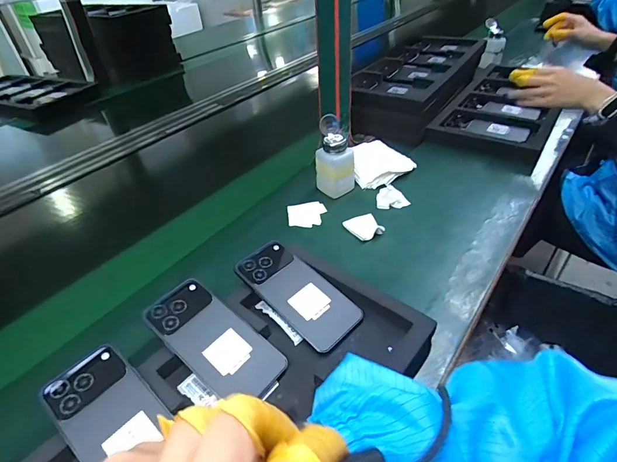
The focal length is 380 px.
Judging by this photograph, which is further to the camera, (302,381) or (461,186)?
(461,186)

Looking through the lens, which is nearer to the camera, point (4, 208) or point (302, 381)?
point (302, 381)

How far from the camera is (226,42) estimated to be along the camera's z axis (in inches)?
86.82

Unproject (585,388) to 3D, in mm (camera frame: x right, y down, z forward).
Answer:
(173, 98, 235)

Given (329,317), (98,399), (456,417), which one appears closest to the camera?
(456,417)

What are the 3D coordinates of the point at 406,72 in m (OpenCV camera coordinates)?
(0.230, -0.372, 0.883)

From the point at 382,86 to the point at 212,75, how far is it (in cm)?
174.4

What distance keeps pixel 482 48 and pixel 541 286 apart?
63.3cm

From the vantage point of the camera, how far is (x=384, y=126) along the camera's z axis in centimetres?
78.7

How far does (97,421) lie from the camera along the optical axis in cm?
35.2

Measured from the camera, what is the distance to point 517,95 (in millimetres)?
738

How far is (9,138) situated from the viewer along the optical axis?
2.155 m

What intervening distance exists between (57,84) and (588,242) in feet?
4.946

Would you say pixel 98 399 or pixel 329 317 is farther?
pixel 329 317

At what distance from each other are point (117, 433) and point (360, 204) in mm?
459

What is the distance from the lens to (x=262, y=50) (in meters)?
2.043

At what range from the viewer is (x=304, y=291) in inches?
18.19

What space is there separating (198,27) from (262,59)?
0.438 m

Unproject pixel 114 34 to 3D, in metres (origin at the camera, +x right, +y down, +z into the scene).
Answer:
(-0.590, -0.598, 1.142)

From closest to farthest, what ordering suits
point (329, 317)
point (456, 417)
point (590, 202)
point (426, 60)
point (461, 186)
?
point (456, 417)
point (329, 317)
point (461, 186)
point (590, 202)
point (426, 60)

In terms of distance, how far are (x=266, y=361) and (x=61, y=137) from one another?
2486 mm

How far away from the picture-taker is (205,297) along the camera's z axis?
0.442m

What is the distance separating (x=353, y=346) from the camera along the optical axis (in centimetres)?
42.3
